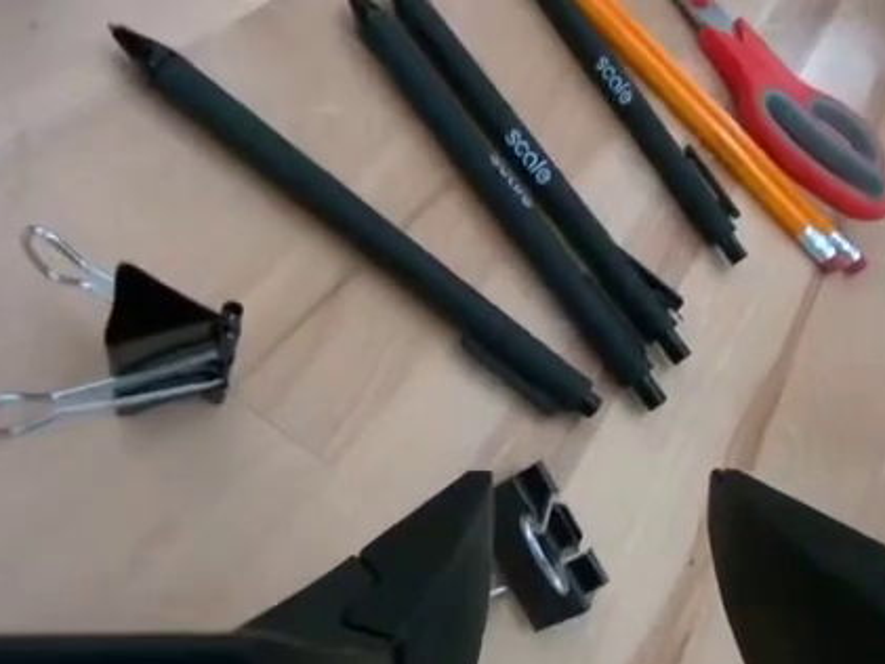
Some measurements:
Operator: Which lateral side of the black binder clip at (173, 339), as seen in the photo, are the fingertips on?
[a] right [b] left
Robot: [a]
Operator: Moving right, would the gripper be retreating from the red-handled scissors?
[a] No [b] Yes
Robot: [a]
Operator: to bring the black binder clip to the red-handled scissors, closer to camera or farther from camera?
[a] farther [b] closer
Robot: [a]
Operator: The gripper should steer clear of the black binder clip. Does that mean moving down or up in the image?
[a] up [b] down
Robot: [b]
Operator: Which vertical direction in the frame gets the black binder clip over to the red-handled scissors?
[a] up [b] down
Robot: [a]
